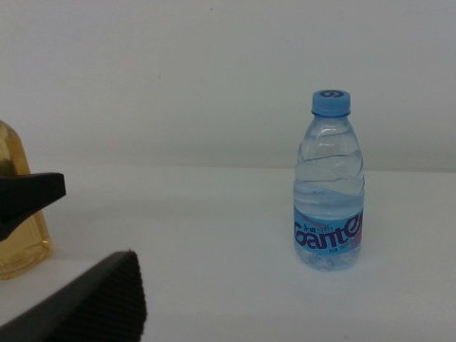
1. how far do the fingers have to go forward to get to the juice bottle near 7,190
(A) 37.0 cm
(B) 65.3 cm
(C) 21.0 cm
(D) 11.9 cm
C
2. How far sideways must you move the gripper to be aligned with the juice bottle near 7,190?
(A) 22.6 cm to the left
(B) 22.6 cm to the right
A
